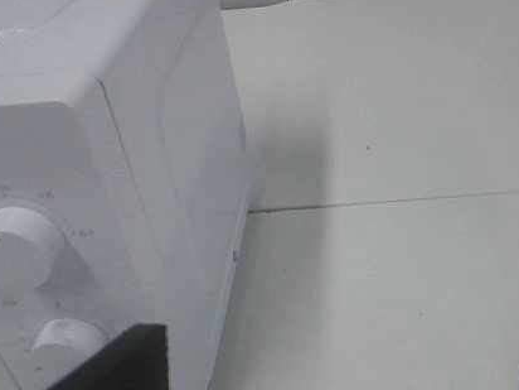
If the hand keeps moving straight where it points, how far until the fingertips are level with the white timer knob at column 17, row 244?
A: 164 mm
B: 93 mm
A: 164 mm

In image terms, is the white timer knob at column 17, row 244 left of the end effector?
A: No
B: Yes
B: Yes

